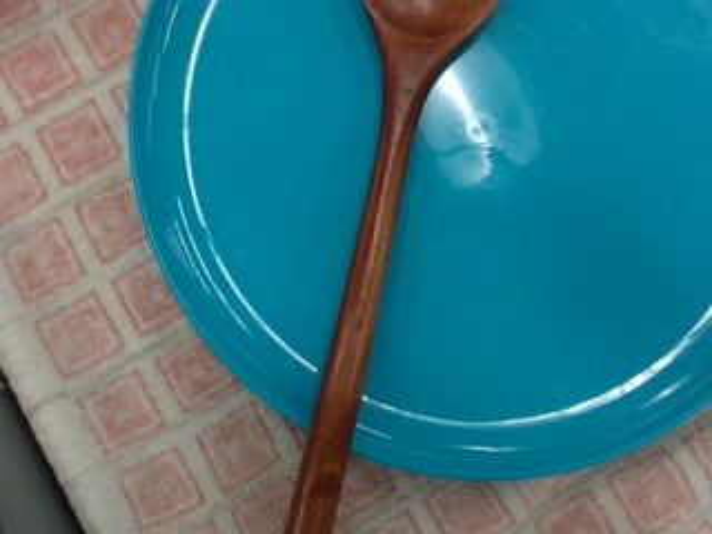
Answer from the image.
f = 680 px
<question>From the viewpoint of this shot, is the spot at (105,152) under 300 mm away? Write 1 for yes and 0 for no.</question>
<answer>1</answer>
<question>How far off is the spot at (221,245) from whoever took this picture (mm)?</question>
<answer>The depth is 173 mm.</answer>
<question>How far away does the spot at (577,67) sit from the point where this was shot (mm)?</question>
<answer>Maybe 180 mm.</answer>
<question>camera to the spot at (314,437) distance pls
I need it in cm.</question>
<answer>It's roughly 16 cm from the lens.</answer>
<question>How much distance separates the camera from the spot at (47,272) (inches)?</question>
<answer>7 in.</answer>
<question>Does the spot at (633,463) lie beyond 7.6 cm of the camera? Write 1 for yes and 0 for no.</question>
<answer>1</answer>
